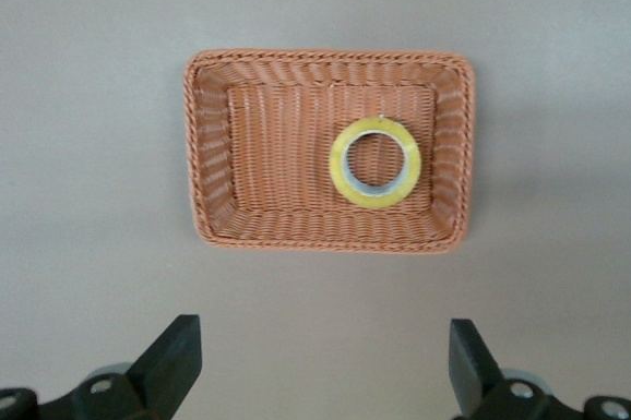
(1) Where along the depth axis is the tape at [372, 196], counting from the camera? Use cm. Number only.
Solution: 53.1
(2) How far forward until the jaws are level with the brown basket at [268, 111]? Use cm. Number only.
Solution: 41.0
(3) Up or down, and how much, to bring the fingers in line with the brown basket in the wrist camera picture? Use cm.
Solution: up by 12.1
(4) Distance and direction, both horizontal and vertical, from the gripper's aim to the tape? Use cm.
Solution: right by 3.5, up by 1.2
